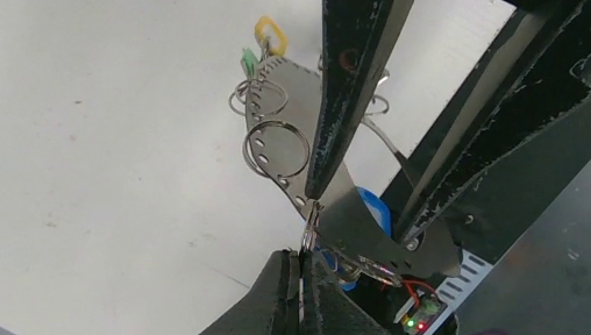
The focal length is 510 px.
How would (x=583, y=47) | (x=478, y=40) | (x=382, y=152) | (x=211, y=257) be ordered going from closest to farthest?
(x=583, y=47) < (x=478, y=40) < (x=382, y=152) < (x=211, y=257)

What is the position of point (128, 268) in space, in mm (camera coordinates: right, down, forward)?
(-168, 102, 507)

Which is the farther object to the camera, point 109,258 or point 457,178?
point 109,258

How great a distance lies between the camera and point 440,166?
0.414 ft

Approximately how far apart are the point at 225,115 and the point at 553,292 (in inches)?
13.48

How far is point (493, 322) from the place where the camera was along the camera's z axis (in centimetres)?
47.9

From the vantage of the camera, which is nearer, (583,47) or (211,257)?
(583,47)

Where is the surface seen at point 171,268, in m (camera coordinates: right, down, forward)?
(-0.123, 0.100, 0.501)

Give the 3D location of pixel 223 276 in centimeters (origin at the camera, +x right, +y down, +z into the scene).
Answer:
(-7.1, 10.8, 49.7)

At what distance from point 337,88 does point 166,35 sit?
333 mm

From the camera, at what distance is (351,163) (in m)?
0.441

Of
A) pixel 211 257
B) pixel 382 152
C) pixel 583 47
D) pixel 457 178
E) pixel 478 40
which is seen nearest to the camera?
pixel 583 47

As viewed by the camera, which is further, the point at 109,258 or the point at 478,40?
the point at 109,258

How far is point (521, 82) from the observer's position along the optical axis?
0.101 meters

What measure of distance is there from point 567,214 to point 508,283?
8.3 cm

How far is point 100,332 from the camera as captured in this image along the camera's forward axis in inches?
21.31

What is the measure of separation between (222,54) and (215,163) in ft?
0.316

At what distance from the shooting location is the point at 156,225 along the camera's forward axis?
0.486m

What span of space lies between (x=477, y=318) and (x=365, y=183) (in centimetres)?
17.9

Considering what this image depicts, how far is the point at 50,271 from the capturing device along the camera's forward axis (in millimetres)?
522

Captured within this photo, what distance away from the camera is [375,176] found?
442 millimetres

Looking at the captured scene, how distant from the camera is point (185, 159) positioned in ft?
1.504

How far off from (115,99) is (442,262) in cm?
32.6
